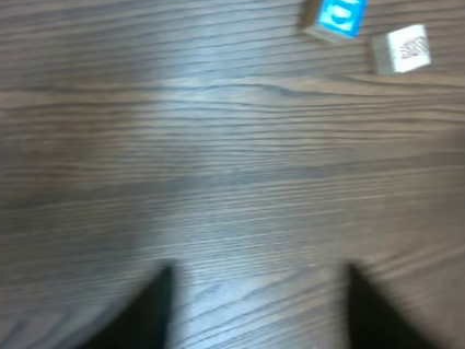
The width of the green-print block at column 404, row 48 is 40mm.
